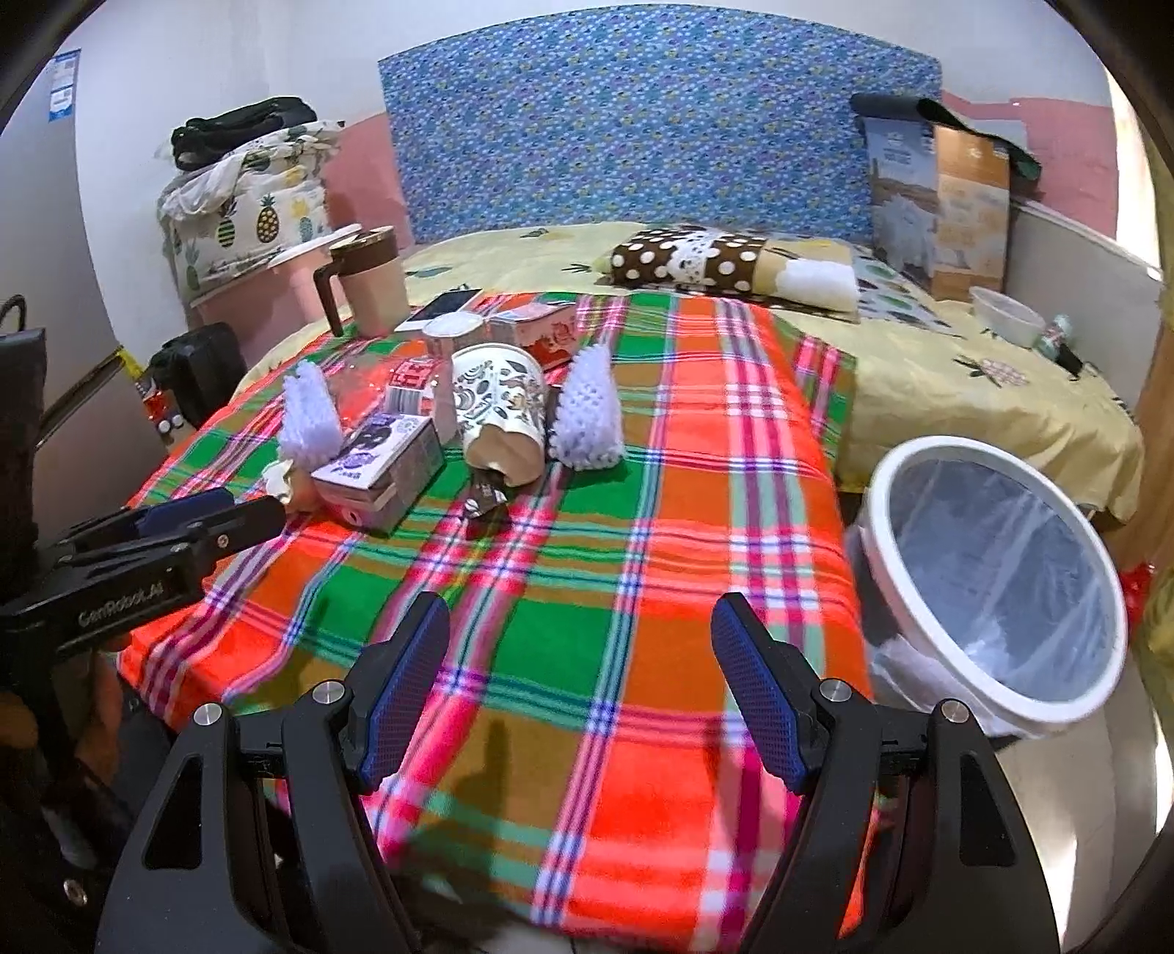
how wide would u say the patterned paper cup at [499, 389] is 4.9 centimeters
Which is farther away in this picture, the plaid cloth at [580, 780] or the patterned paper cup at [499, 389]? the patterned paper cup
